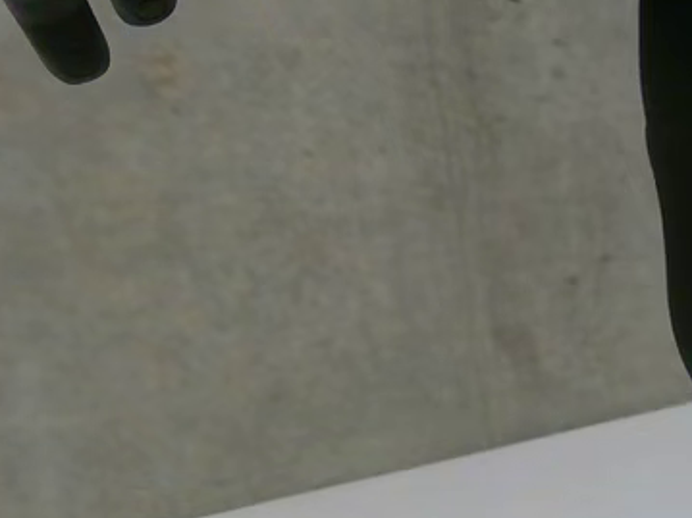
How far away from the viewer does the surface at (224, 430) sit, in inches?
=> about 28.1 inches
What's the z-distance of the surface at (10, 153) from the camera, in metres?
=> about 0.659 metres
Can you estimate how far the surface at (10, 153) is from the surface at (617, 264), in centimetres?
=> about 57.1 centimetres
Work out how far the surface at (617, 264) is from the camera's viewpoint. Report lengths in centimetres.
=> about 74.0 centimetres
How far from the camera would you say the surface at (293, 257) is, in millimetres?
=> about 700 millimetres
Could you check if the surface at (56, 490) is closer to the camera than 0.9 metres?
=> yes
